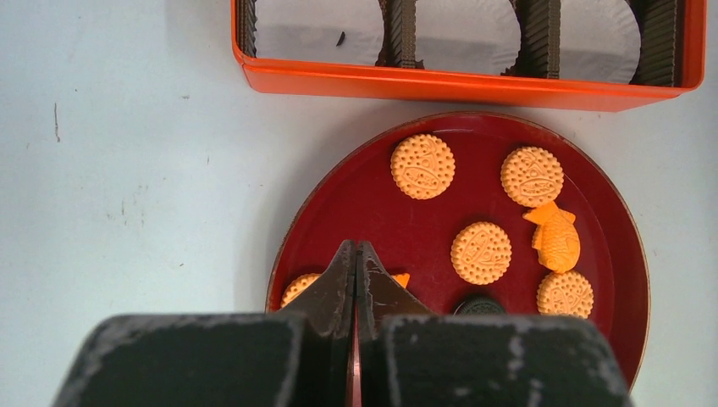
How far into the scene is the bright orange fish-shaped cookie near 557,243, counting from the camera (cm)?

28.1cm

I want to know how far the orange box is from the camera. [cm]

22.1cm

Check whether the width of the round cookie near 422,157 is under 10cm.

Yes

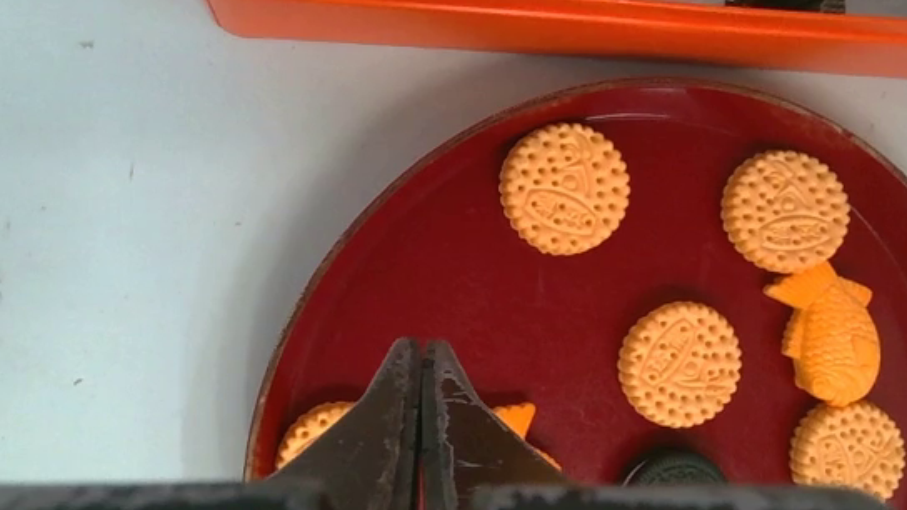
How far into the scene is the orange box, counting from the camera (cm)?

21.4cm

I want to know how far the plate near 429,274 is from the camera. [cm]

26.3cm

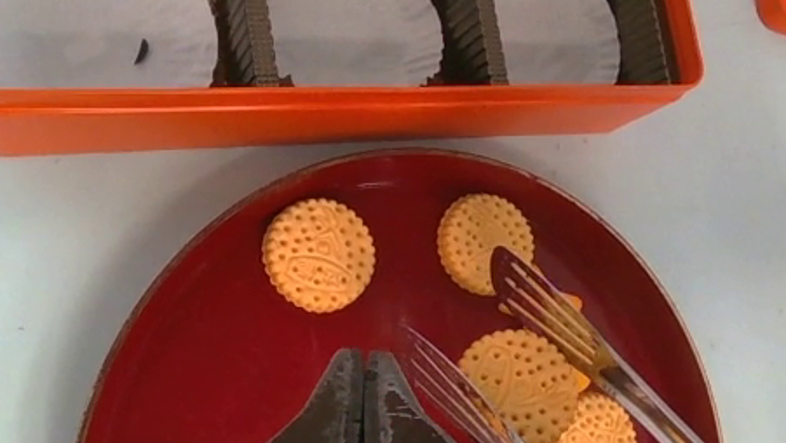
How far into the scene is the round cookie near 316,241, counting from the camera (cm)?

31.5cm

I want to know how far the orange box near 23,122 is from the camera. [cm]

25.4cm

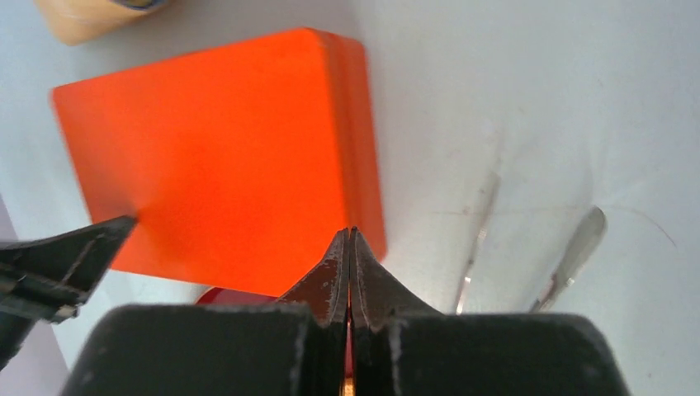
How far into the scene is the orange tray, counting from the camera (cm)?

27.5cm

